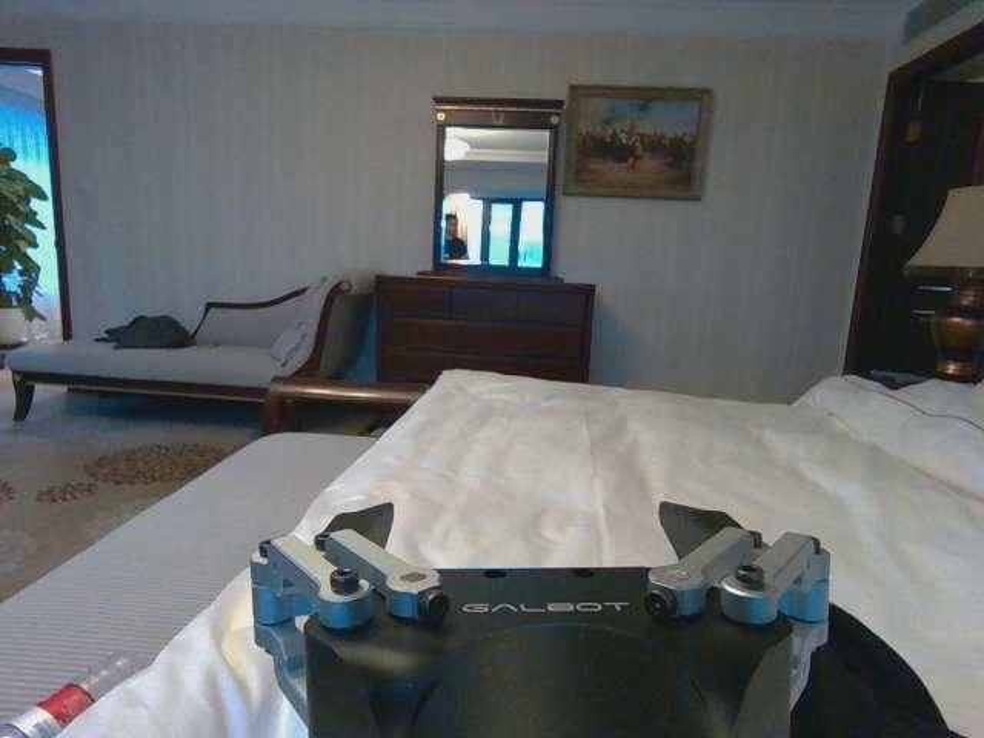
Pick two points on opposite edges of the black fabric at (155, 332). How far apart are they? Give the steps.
Actual size ~ 49.1 cm
Endpoints: (105, 332), (188, 332)
Size in pixels = 188 - 105 = 83 px
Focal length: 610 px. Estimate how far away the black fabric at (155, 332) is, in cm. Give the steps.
Depth = focal length * actual size / size in pixels = 610 * 49.1 / 83 = 360.9 cm
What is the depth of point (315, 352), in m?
2.995
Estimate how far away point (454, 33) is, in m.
3.355
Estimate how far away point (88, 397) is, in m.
3.704
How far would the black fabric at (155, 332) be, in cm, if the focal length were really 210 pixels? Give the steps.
Depth = focal length * actual size / size in pixels = 210 * 49.1 / 83 = 124.2 cm
